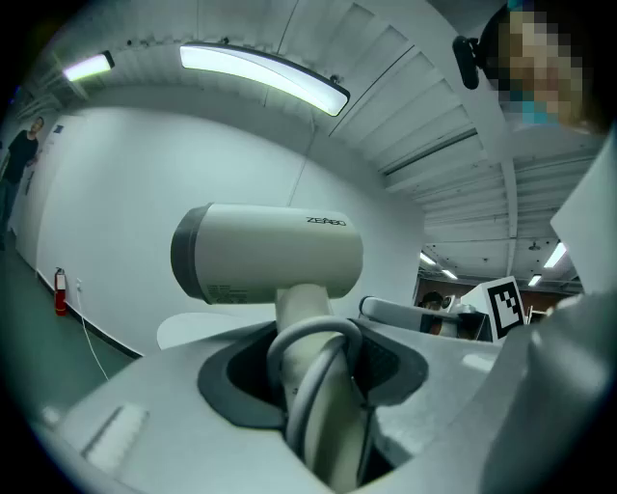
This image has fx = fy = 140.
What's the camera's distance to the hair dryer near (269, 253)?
9.5 cm
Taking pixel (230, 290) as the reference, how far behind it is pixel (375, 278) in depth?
132.0 cm
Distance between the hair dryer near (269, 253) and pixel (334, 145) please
162.9 cm
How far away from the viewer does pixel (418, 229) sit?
176.4 cm
